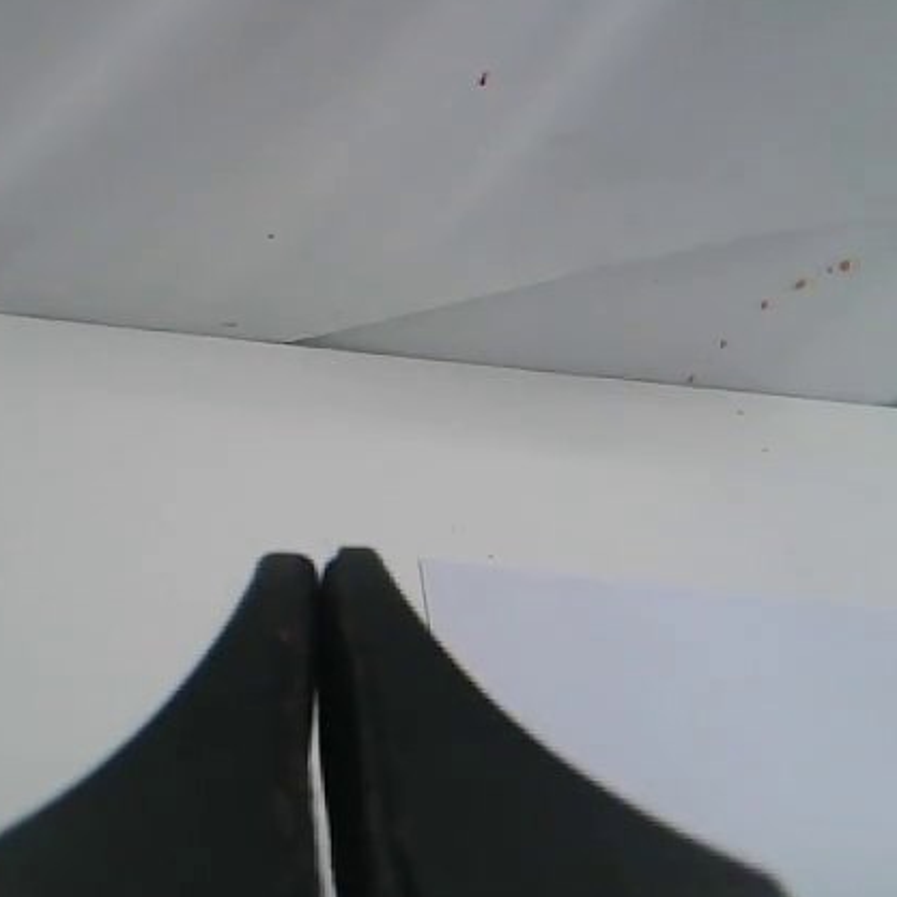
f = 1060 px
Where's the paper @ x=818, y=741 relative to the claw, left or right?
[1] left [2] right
2
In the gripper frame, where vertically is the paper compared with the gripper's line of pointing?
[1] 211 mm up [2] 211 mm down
2
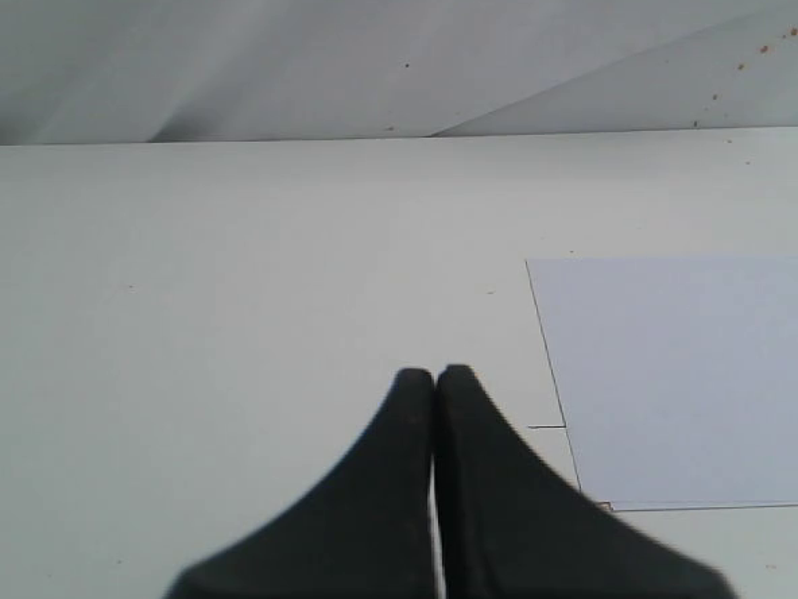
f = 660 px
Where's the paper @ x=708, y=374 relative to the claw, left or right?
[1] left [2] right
2
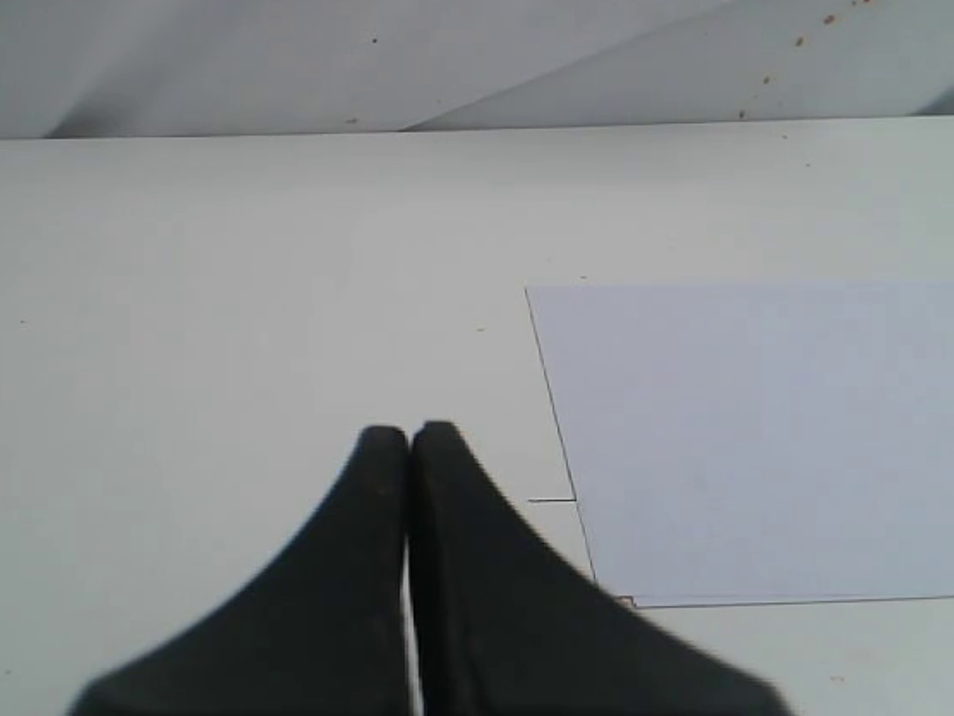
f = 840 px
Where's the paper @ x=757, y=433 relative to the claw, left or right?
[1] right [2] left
1
